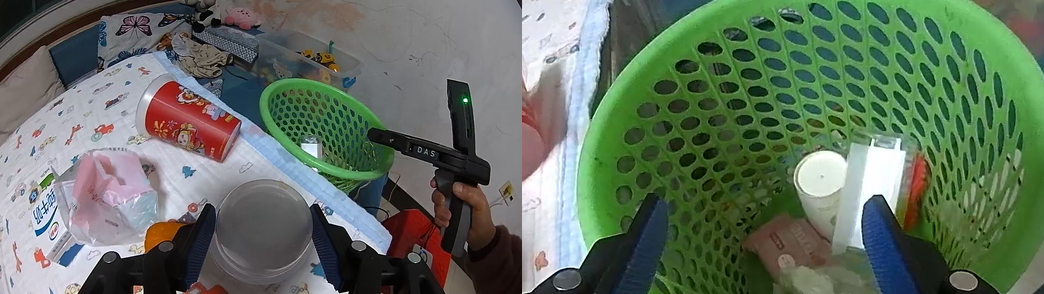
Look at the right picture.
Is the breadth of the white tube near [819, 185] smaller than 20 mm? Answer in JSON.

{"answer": false}

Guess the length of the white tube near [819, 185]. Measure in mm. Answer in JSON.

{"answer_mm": 72}

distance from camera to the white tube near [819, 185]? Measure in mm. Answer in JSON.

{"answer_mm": 354}

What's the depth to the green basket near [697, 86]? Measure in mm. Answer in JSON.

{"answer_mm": 308}

